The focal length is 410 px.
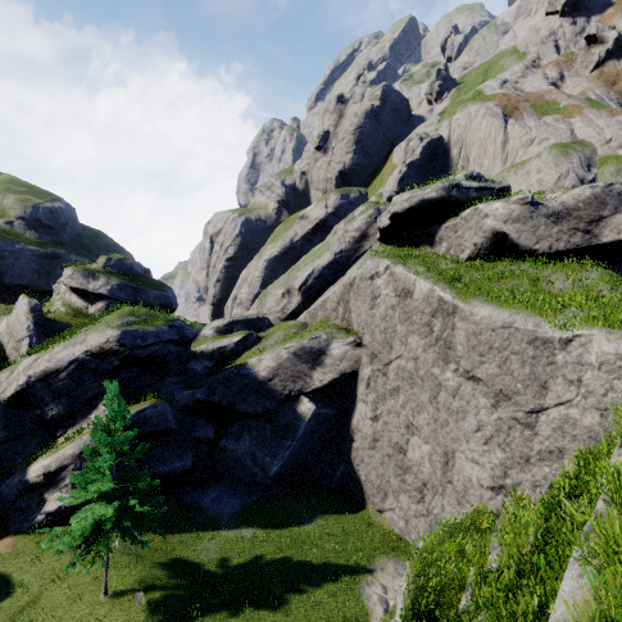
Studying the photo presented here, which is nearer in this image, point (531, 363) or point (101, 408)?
point (531, 363)

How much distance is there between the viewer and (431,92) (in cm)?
7443

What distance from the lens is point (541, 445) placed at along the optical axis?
17472 millimetres

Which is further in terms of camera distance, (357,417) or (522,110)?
(522,110)

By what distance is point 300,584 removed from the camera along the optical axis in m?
22.2

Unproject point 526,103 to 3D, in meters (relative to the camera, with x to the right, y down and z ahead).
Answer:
(27.11, -26.10, 48.96)

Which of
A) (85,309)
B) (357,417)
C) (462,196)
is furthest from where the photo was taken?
(85,309)

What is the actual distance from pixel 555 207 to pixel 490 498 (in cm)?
1819

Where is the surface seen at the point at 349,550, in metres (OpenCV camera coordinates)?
(2.44, 14.47, 25.06)

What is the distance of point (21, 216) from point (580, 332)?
59.5 metres

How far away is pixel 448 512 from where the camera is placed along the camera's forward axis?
73.7 ft

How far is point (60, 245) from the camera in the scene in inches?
2101

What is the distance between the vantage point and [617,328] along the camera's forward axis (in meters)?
15.6

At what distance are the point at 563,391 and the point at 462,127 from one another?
4402 cm

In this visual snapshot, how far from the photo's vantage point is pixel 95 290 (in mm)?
35120

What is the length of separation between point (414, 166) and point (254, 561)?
4433 centimetres

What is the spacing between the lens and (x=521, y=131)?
45.4 m

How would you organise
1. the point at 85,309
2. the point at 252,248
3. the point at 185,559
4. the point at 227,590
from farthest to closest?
the point at 252,248, the point at 85,309, the point at 185,559, the point at 227,590

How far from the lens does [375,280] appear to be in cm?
2790

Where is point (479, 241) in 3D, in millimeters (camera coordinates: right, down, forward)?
(11191, -4624, 26285)

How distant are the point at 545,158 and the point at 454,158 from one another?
14971mm

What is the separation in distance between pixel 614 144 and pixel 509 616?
44.9 meters

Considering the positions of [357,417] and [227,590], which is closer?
[227,590]
